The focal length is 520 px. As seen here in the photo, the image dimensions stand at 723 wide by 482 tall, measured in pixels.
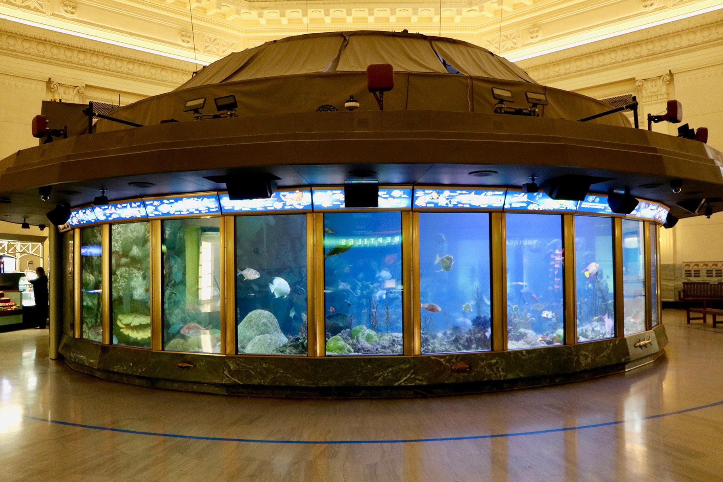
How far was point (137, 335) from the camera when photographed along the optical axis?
788cm

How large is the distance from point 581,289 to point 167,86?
57.2 ft

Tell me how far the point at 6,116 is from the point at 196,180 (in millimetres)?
14250

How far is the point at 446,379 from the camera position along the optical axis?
267 inches

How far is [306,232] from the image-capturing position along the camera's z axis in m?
6.98

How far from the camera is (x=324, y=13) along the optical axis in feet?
65.8

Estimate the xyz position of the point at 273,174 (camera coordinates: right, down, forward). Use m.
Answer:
(-1.06, -0.80, 6.29)

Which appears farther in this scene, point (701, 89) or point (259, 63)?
point (701, 89)

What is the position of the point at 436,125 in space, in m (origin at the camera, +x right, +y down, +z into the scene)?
(0.85, -1.31, 5.91)

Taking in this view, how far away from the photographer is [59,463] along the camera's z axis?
4665mm

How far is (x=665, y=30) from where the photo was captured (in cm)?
1761

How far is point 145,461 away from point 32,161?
4669mm

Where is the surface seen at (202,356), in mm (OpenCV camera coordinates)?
(-2154, 1568, 7084)

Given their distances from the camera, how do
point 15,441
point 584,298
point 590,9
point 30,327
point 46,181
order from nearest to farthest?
point 15,441 → point 46,181 → point 584,298 → point 30,327 → point 590,9

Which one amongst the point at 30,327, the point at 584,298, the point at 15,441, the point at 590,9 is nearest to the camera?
the point at 15,441

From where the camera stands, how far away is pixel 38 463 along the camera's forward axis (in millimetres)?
4684

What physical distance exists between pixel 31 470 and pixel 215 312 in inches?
117

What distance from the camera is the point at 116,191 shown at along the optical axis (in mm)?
7443

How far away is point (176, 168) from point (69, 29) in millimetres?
15787

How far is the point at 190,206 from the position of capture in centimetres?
732

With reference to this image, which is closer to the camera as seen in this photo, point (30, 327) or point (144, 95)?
point (30, 327)

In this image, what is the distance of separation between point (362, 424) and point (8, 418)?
421 centimetres

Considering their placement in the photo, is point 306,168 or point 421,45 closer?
point 306,168
